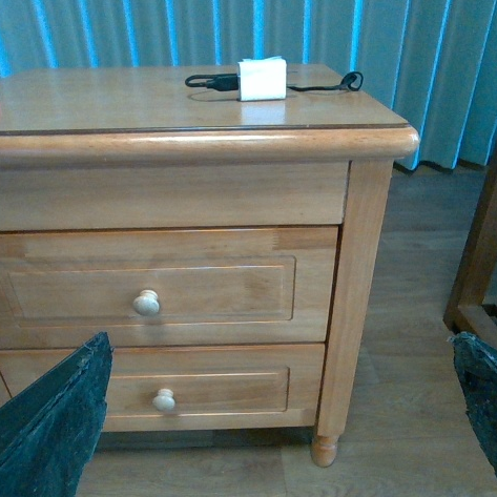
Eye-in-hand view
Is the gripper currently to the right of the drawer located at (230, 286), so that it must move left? yes
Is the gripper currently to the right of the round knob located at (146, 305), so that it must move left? yes
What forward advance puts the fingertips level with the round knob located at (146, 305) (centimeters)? 25.2cm
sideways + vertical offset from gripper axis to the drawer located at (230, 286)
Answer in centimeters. left 2.0cm and down 17.4cm
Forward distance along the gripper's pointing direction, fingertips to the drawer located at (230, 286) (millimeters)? 272mm
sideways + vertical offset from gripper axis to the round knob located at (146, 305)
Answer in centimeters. left 10.2cm and down 18.2cm
